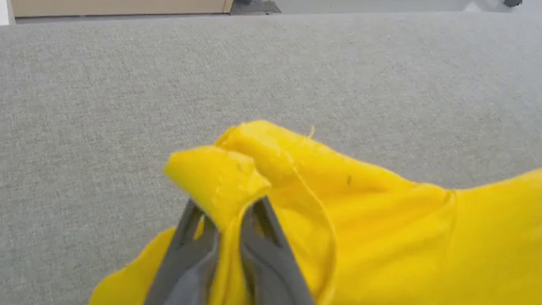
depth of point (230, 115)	25.4 cm
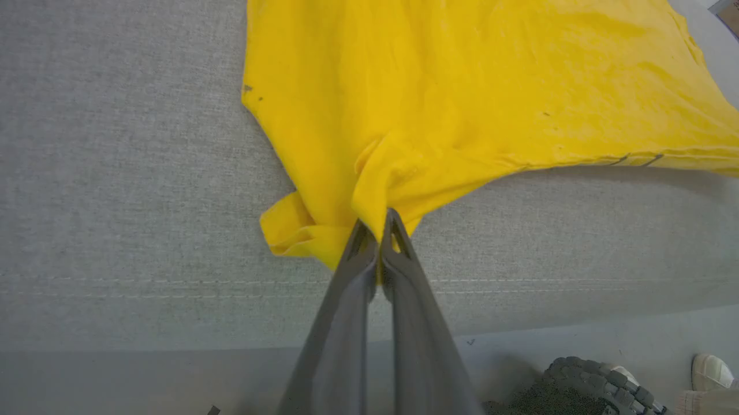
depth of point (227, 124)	13.5 cm
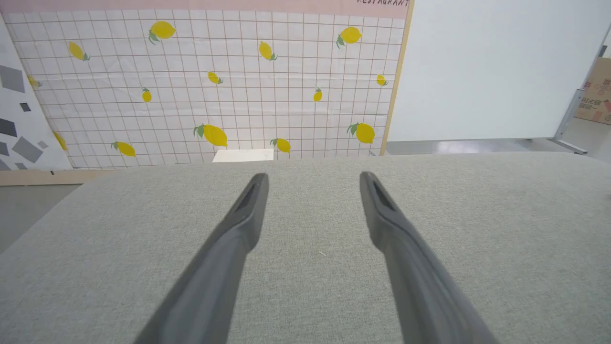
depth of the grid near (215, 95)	80.0 cm
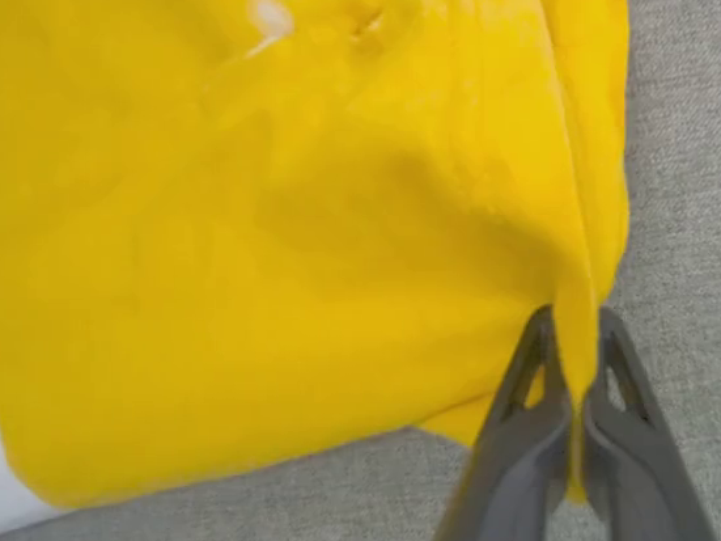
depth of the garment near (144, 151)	17.5 cm
